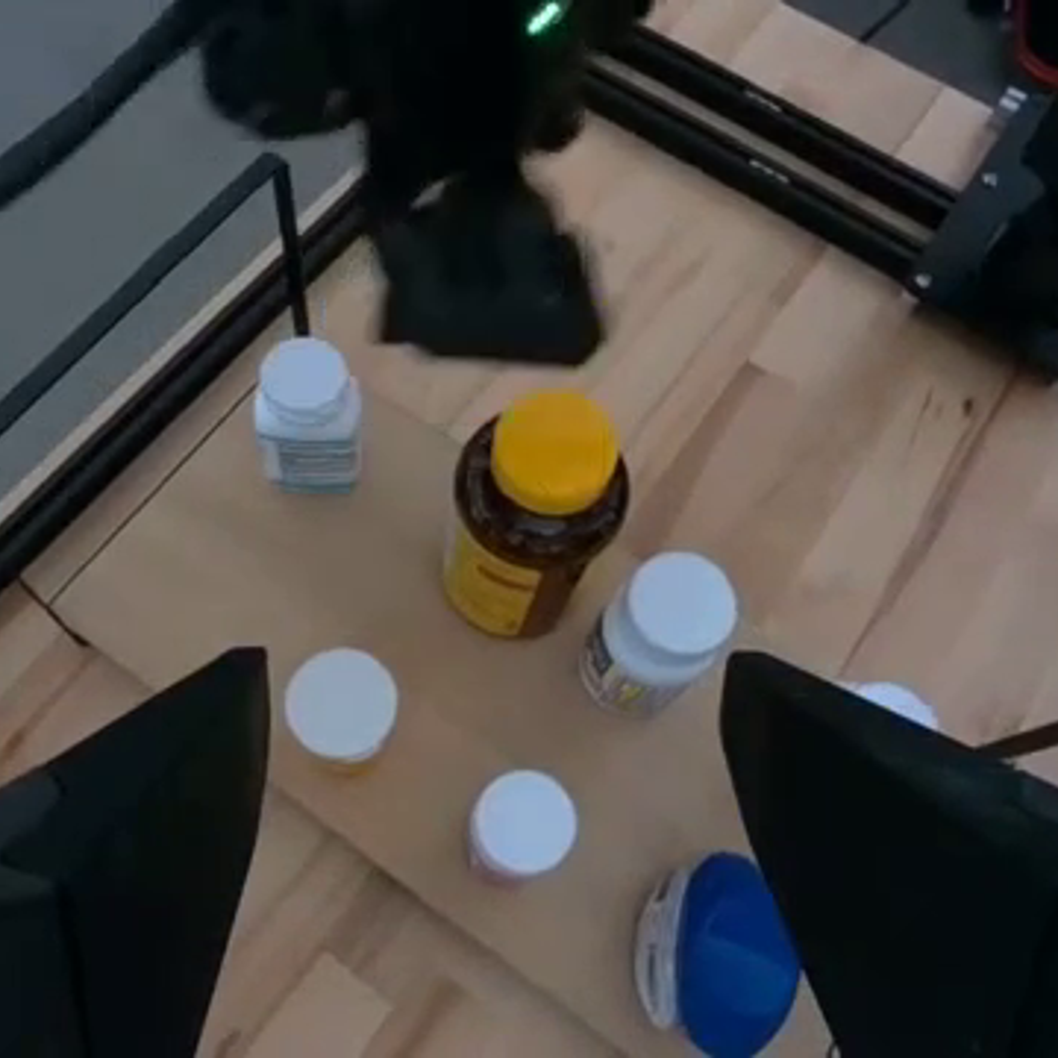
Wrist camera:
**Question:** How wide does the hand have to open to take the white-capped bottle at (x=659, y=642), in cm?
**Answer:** Close to 5 centimetres.

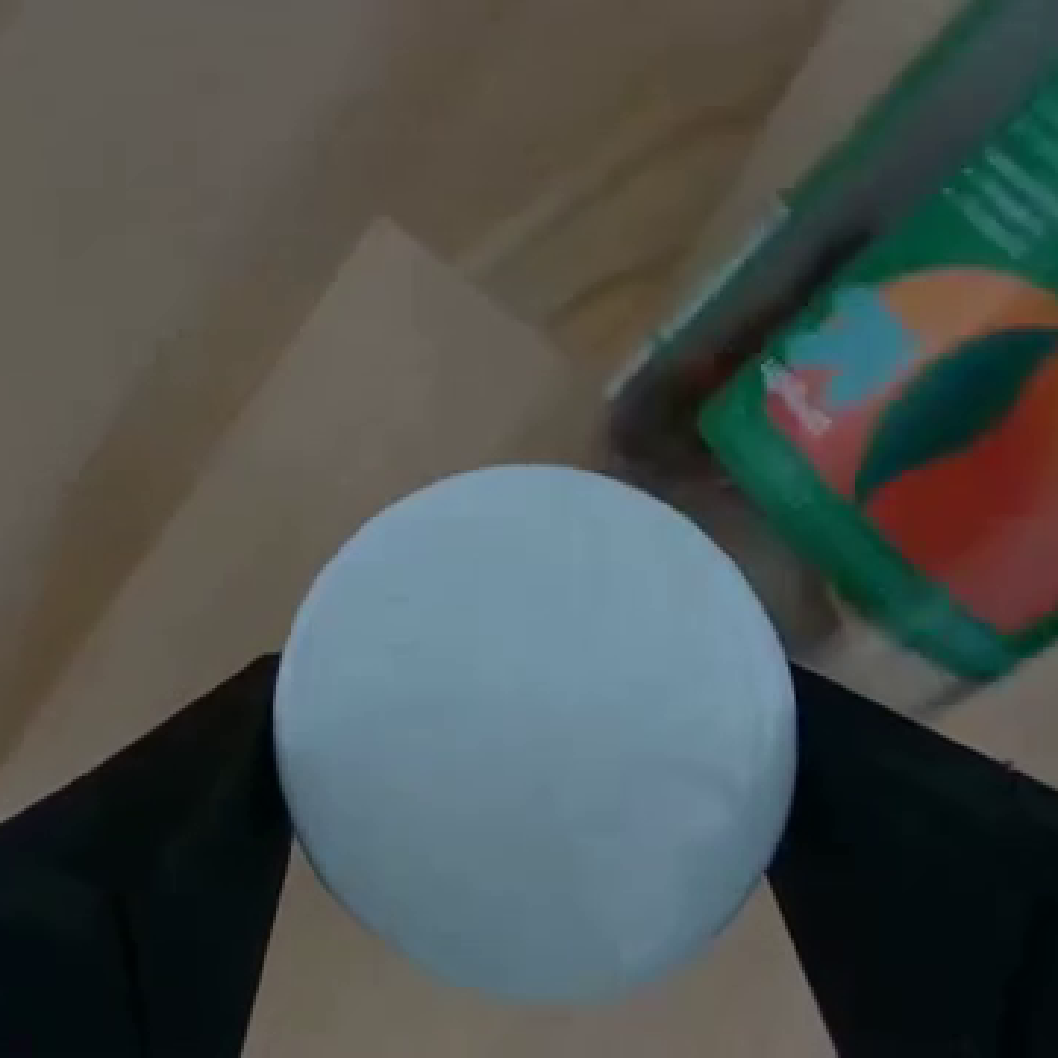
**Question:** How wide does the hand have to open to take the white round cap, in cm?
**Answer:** Close to 5 centimetres.

